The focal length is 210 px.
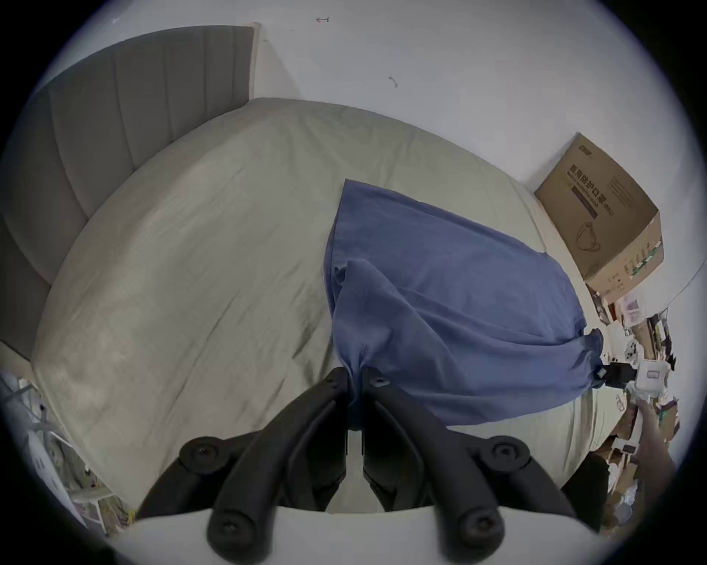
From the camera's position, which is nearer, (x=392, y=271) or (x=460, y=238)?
(x=392, y=271)

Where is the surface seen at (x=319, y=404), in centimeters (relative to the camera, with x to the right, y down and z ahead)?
(-1.3, 4.7, 7.3)

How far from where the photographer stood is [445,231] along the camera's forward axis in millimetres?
321

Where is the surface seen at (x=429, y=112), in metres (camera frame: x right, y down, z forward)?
(0.320, -0.727, 0.654)

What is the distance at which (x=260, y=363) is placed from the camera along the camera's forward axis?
0.165 meters

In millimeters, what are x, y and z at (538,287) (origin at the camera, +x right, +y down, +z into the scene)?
(382, 9, 324)

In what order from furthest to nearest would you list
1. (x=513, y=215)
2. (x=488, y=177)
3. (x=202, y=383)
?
(x=488, y=177), (x=513, y=215), (x=202, y=383)

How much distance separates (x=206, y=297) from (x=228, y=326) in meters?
0.042

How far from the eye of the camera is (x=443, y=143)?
667 millimetres

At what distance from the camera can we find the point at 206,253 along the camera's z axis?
0.206 m

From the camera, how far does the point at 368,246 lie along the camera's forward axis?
0.263 metres

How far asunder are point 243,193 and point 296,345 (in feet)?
0.786

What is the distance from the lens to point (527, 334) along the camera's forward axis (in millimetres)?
249

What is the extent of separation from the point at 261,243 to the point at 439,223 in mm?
280

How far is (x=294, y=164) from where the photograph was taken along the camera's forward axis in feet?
1.089

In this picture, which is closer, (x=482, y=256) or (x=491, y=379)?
(x=491, y=379)

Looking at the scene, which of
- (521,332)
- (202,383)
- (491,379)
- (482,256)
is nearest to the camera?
(202,383)

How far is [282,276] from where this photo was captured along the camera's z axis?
8.45 inches

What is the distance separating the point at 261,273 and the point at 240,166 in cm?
24.5

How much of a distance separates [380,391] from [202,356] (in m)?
0.170

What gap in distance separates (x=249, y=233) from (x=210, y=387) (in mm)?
179

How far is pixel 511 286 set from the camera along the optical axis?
29.8 cm
